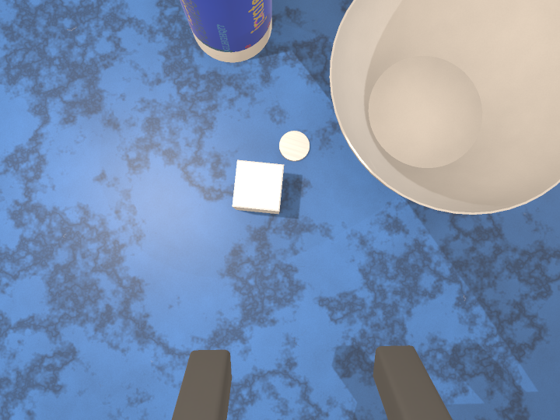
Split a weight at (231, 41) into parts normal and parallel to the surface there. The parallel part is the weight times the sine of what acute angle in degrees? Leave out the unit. 90
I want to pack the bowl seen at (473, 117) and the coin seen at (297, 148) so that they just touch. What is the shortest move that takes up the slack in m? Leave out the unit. 0.035
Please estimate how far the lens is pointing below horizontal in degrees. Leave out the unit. 86
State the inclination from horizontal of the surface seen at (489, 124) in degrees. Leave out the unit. 48
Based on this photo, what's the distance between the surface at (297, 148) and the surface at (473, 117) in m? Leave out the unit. 0.126
